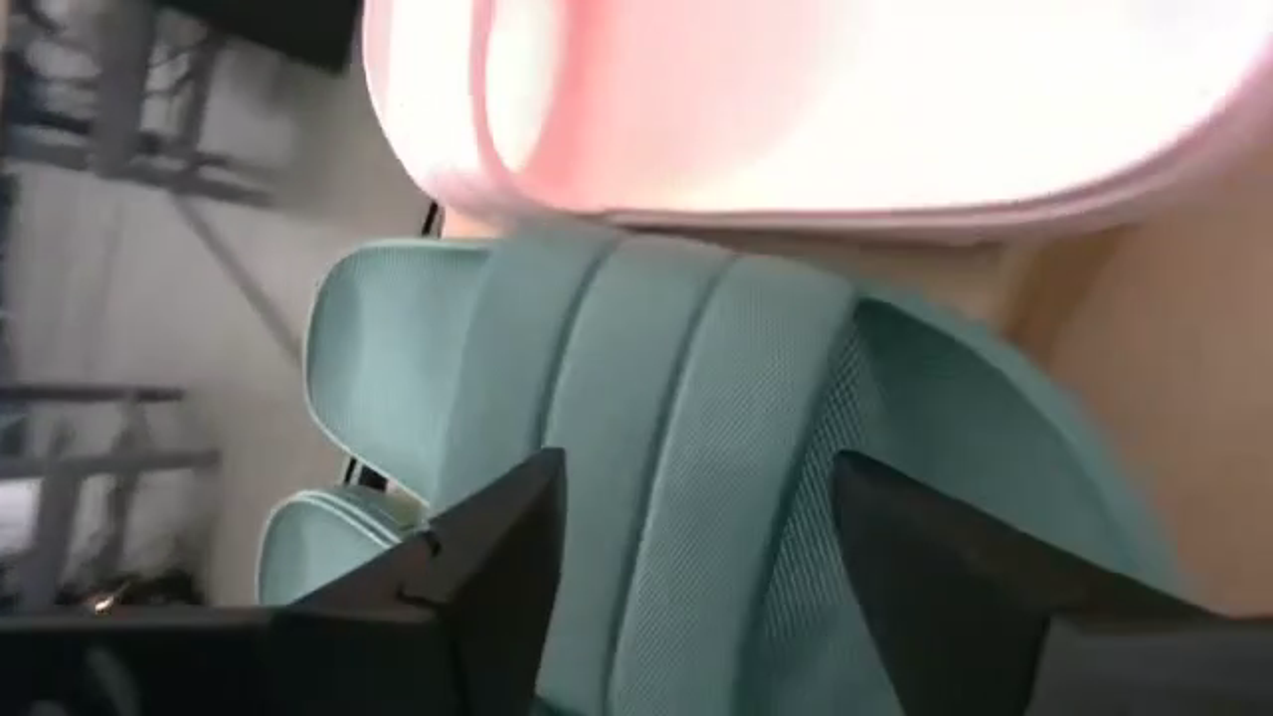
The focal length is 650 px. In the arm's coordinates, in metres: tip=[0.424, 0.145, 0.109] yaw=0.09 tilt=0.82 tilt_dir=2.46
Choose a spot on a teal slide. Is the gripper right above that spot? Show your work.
Teal slide: at (796, 438)
Going straight down, the gripper lands at: (707, 477)
Gap right in the image: about 0.015 m
Gap up in the image: about 0.006 m
Image right, in the arm's axes = (cos(yaw), sin(yaw)) = (cos(0.09), sin(0.09)) = (0.996, 0.090)
Image up, in the arm's axes = (-sin(yaw), cos(yaw)) = (-0.090, 0.996)
Move = gap right * image right + gap up * image up = 0.015 * (0.996, 0.090) + 0.006 * (-0.090, 0.996) = (0.014, 0.007) m
Target = tip + move = (0.424, 0.145) + (0.014, 0.007) = (0.438, 0.152) m
Distance to move = sqrt(0.014^2 + 0.007^2) = 0.016 m
Lined up (within 0.02 m)? 0.016 < 0.02, so yes
